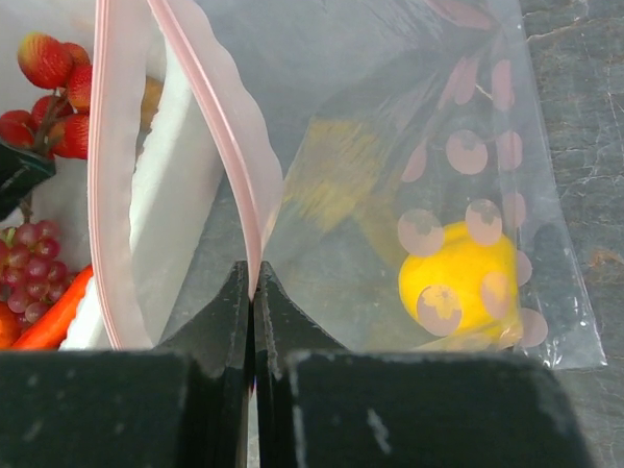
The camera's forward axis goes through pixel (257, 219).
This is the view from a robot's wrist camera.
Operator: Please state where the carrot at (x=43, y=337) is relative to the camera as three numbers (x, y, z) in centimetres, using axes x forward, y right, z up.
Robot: 34.5, -16.5, -9.0
